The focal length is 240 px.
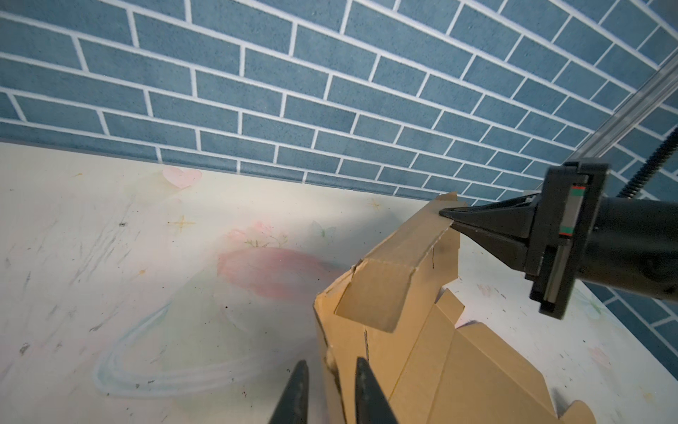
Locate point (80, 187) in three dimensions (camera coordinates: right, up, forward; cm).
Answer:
(-31.9, 5.4, 30.5)

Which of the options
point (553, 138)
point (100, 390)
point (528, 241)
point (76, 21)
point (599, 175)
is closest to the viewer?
point (599, 175)

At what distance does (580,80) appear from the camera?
0.44m

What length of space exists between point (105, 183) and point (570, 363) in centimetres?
71.5

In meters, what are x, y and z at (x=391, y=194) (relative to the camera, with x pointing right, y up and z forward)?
(0.144, 0.080, 0.558)

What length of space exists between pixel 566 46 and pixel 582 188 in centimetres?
44.8

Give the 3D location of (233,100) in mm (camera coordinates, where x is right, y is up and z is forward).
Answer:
(-147, 186, 361)

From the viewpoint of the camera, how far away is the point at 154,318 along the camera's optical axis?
0.767 feet

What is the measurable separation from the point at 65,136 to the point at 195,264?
296mm

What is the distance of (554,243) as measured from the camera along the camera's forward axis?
14.6cm

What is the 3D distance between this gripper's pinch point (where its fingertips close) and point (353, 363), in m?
0.02

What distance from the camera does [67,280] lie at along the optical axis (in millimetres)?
234

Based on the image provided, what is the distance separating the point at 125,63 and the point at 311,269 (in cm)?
34.9

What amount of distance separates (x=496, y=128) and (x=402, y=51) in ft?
0.89

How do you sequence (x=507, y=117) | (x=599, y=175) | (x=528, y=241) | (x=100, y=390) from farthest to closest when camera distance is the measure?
(x=507, y=117), (x=100, y=390), (x=528, y=241), (x=599, y=175)

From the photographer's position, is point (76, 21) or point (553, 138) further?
point (553, 138)

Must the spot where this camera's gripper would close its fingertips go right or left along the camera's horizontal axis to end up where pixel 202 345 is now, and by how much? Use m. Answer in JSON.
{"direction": "left", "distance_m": 0.123}

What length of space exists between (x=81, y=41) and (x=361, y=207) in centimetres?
43.1

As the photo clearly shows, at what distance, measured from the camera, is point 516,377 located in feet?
1.00

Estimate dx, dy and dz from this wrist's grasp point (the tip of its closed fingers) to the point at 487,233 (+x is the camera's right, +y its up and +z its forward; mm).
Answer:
(119, 50, 84)

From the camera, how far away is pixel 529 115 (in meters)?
0.48

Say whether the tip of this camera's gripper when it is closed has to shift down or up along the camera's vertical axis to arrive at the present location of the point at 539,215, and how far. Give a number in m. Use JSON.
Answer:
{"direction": "up", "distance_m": 0.061}

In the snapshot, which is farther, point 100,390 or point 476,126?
point 476,126

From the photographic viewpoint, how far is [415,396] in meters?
0.24

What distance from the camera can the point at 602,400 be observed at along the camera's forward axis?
0.34 metres

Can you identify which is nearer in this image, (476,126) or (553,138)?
(476,126)

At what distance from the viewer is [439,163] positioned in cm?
52.2
